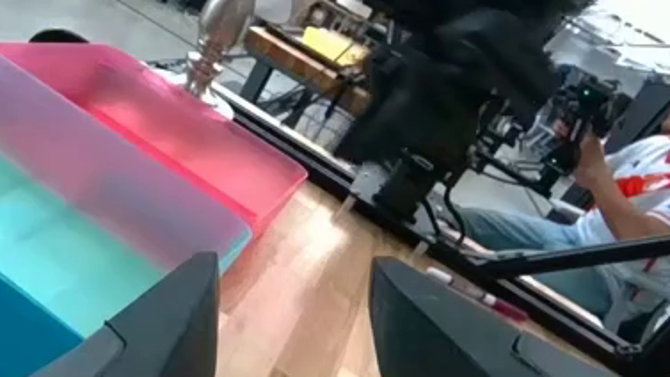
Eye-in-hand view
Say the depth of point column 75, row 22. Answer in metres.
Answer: Roughly 3.644m from the viewpoint.
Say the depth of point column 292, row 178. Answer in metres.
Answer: Roughly 0.569m from the viewpoint.
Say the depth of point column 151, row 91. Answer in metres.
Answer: Roughly 0.581m from the viewpoint.
